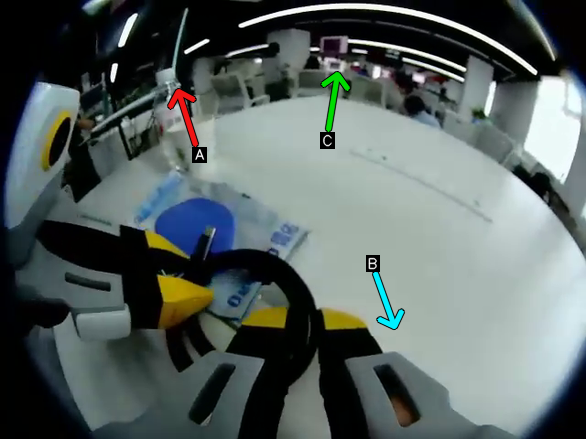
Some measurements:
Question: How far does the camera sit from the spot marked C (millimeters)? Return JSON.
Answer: {"answer_mm": 2558}

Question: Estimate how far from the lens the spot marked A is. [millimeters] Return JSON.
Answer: {"answer_mm": 206}

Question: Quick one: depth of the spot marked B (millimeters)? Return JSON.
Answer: {"answer_mm": 122}

